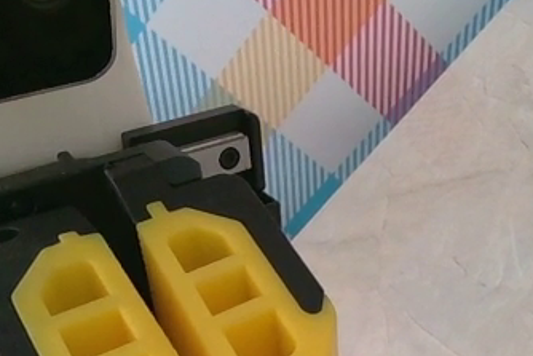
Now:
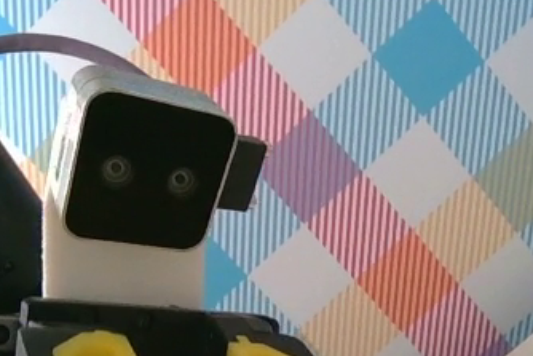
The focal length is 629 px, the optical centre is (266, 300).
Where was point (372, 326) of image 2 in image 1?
[296, 64]
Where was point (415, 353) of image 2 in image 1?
[347, 89]
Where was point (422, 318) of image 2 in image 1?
[349, 46]
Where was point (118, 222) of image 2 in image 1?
moved
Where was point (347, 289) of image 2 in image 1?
[261, 24]
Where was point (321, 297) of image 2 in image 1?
[234, 38]
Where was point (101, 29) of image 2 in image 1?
out of view
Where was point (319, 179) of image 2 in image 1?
out of view
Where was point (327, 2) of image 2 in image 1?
out of view
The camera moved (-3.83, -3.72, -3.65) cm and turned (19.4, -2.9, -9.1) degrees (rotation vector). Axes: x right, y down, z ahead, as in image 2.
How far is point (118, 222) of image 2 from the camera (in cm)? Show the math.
Match in image 1: it moved, so can't triangulate
Estimated depth ≈ 17.6 cm
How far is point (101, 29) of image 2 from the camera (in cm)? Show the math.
Match in image 1: out of view, so can't triangulate
Estimated depth ≈ 65.5 cm
